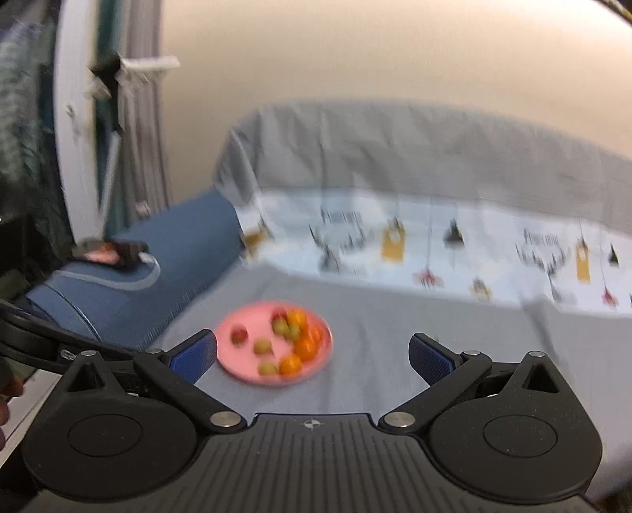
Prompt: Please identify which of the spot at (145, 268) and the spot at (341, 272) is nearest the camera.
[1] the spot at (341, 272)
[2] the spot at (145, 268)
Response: [2] the spot at (145, 268)

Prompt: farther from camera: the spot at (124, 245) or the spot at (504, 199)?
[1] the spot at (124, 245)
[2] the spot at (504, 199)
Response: [2] the spot at (504, 199)

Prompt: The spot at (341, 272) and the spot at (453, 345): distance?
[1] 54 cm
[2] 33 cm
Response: [2] 33 cm

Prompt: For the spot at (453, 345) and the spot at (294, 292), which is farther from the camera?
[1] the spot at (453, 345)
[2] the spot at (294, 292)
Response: [2] the spot at (294, 292)

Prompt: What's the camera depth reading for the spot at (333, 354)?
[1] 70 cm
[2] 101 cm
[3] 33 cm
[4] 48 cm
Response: [4] 48 cm

